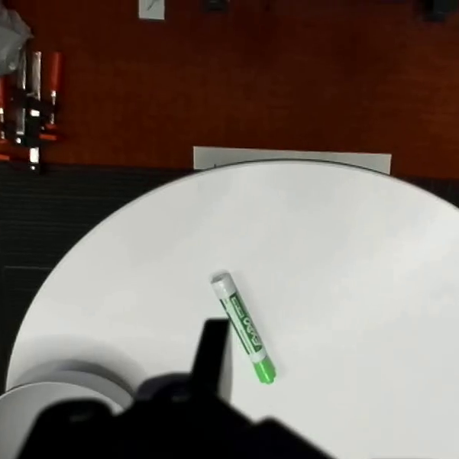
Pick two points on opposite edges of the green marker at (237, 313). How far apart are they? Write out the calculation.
Physical span ≈ 12.6 cm
Edges: (217, 273), (271, 382)
Span in the image = √((271 - 217)² + (382 - 273)²) = 122 px
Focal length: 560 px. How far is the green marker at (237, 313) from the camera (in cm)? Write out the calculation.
Depth = focal length × physical span / span in the image = 560 × 12.6 / 122 = 57.8 cm
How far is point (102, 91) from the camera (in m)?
1.194
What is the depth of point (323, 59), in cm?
117.1
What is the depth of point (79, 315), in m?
0.550
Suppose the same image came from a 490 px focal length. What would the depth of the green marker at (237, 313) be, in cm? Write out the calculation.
Depth = focal length × physical span / span in the image = 490 × 12.6 / 122 = 50.6 cm
